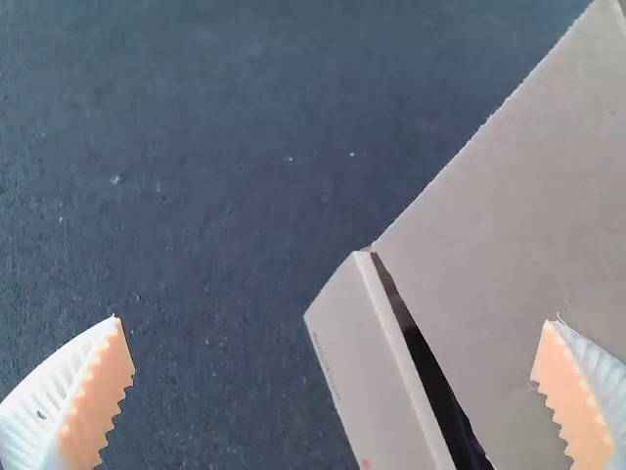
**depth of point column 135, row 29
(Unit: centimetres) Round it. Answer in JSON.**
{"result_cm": 29}

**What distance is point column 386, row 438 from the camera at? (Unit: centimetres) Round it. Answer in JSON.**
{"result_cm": 19}

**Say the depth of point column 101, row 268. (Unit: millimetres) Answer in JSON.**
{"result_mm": 236}

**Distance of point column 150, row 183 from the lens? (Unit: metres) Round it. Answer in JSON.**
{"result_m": 0.26}

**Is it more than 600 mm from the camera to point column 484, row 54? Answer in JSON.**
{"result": false}

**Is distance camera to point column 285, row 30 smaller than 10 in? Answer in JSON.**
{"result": false}

